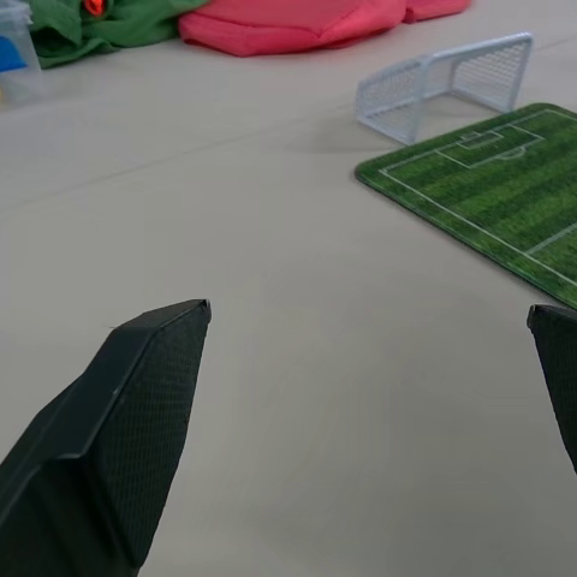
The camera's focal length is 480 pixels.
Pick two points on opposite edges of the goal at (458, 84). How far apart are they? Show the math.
Actual span ~ 12.7 cm
Opposite edges: (357, 119), (527, 61)
Span in the image = sqrt((527 - 357)**2 + (119 - 61)**2) = 180 px
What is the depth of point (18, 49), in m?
0.363
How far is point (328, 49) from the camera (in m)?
0.505
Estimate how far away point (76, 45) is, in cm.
47.1
